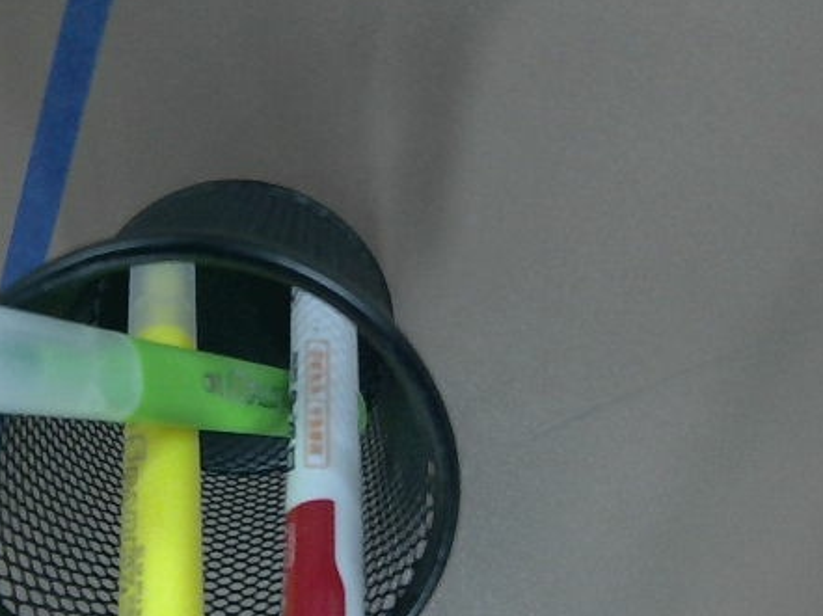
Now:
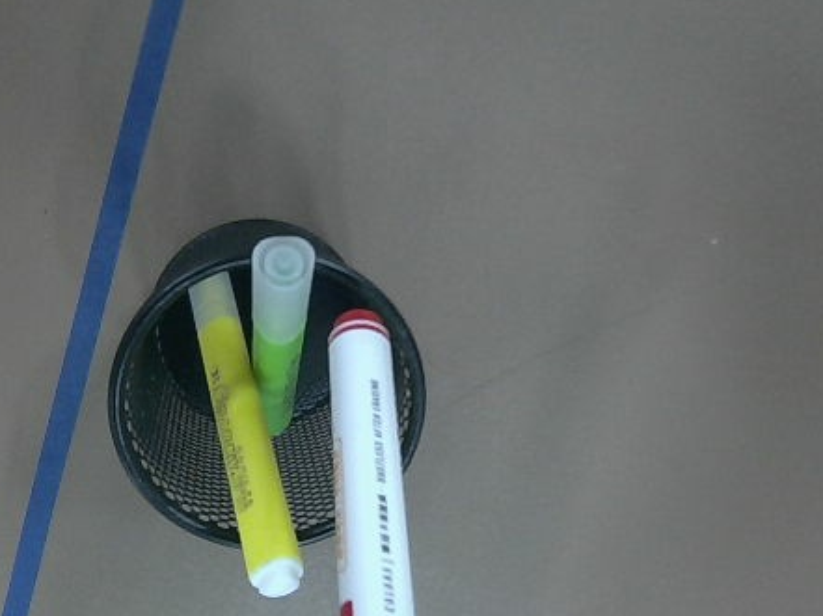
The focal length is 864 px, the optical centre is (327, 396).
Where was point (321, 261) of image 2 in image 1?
moved
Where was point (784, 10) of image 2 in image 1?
out of view
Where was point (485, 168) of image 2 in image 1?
[618, 89]
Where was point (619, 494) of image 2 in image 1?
[770, 579]
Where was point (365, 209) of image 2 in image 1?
[429, 145]
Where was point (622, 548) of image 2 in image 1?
out of view
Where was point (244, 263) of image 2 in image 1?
moved
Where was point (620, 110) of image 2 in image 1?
out of view
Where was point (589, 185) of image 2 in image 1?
[779, 124]
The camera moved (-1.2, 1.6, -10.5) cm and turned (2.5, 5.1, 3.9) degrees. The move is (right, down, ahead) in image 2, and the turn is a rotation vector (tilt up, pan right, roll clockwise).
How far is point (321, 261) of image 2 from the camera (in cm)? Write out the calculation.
Match in image 1: it moved, so can't triangulate
Depth ≈ 23.5 cm
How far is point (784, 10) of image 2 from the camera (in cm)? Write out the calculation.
Match in image 1: out of view, so can't triangulate
Depth ≈ 31.8 cm
